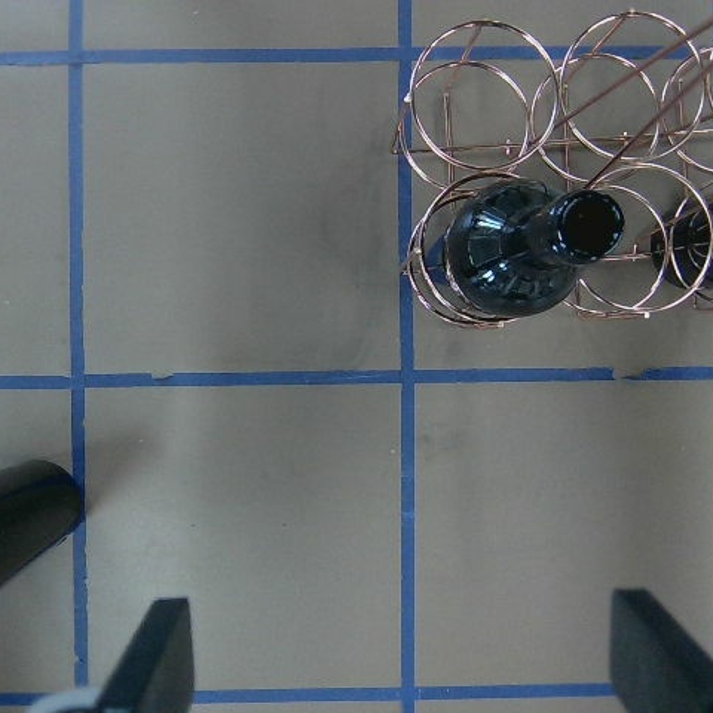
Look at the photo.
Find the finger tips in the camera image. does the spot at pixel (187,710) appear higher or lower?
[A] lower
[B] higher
A
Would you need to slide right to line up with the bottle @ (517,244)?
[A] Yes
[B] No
A
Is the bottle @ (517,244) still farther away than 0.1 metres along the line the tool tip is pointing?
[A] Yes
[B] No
A
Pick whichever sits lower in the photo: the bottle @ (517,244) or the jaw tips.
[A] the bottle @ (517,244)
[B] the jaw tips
B
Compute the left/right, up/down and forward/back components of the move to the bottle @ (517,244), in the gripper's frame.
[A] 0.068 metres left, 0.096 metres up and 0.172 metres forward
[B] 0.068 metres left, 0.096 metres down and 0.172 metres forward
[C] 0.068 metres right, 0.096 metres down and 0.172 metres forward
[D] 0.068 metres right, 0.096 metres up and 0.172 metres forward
D
